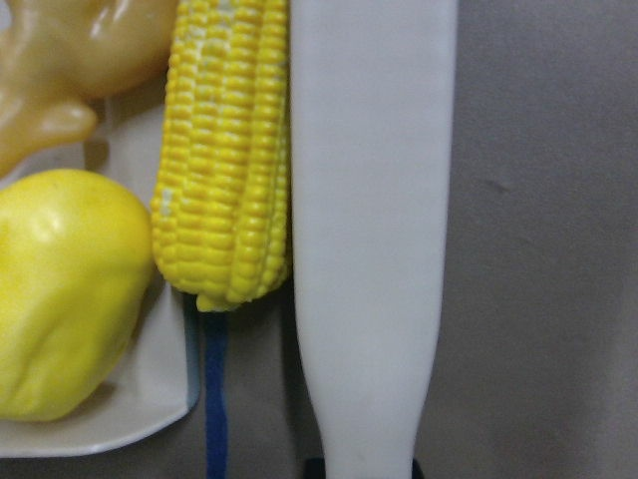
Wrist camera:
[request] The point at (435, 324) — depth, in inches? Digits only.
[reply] 4.5
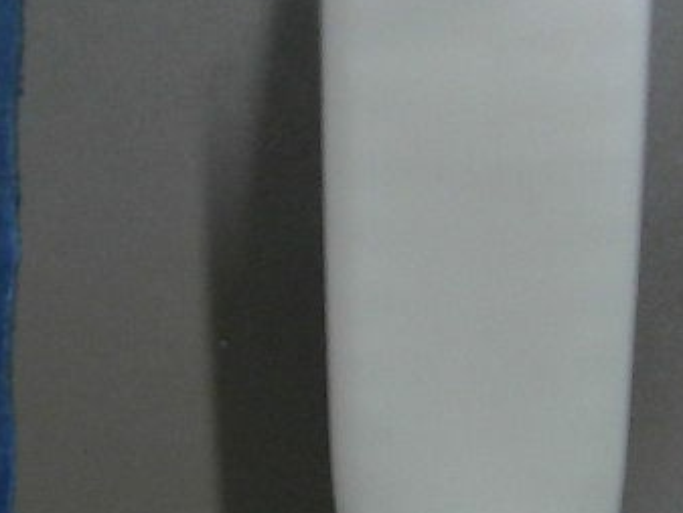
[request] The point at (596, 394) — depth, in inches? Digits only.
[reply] 4.4
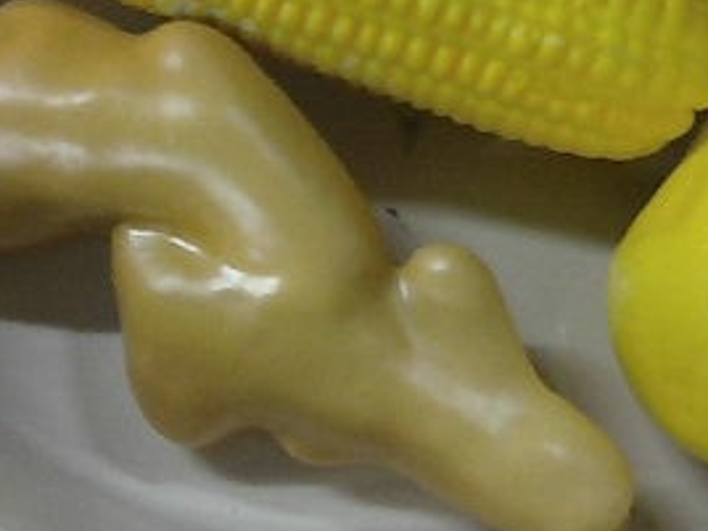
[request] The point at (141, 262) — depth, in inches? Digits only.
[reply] 6.8
